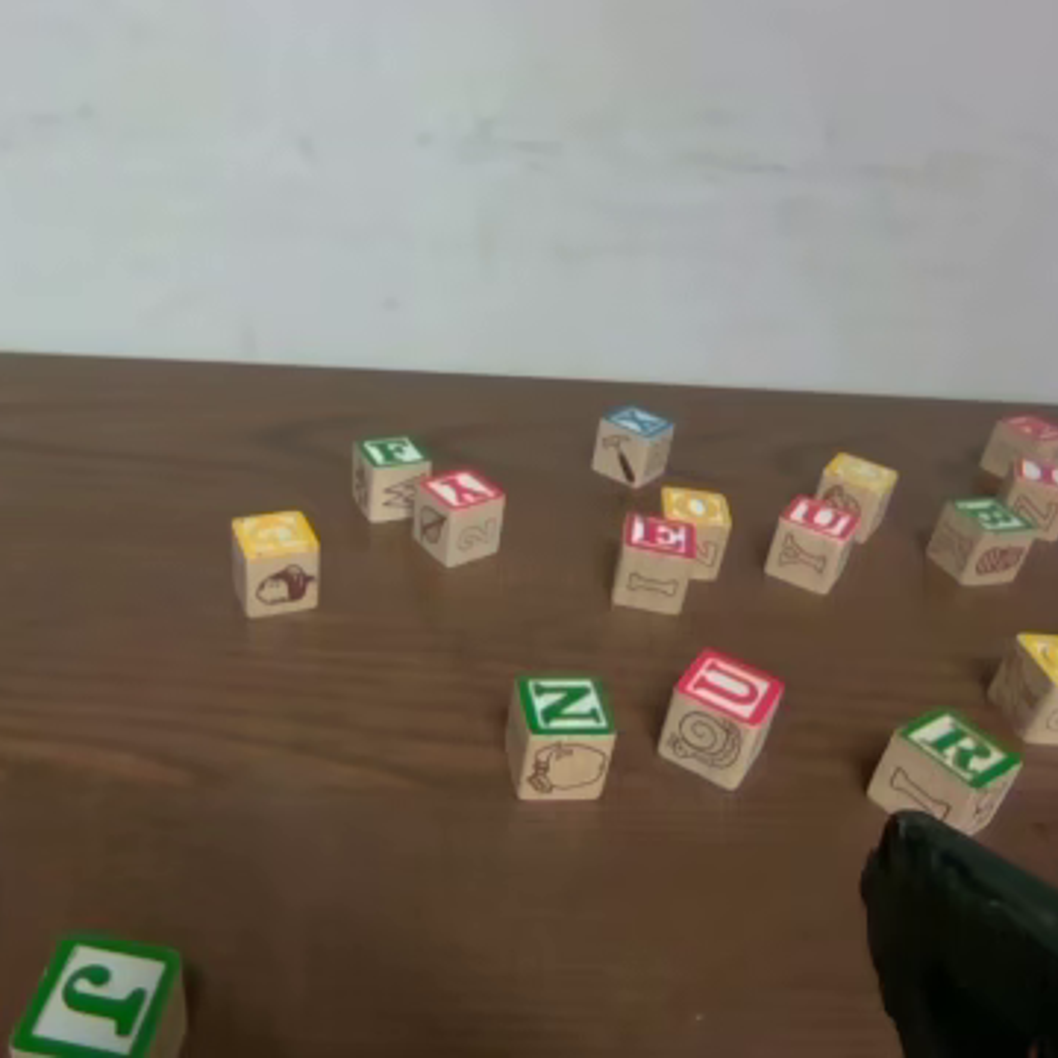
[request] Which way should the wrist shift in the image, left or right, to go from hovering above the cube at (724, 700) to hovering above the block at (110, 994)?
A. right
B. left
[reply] B
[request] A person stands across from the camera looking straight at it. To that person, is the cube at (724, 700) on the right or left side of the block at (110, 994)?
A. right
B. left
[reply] B
